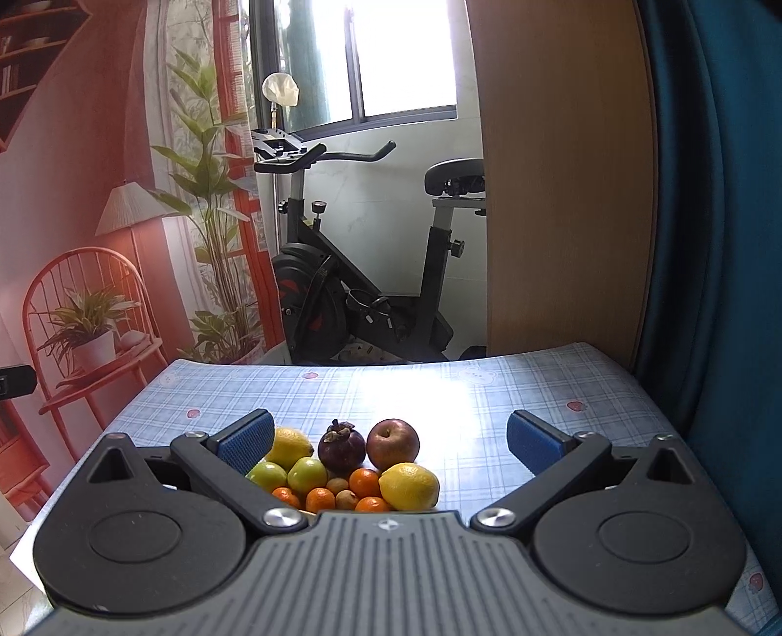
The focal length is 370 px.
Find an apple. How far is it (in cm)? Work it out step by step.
Location: (392, 440)
Opposite edges: (366, 450), (417, 435)
Apparent span = √((417 − 366)² + (450 − 435)²) = 53 px
True span ≈ 6.0 cm
Distance = focal length × true span / apparent span = 370 × 6.0 / 53 = 41.9 cm
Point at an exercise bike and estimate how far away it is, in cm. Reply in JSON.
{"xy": [330, 303], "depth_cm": 133.6}
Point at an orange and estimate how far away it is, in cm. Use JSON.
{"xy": [362, 480], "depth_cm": 36.6}
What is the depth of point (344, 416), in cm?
51.7
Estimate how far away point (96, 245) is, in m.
0.719
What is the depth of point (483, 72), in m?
0.507
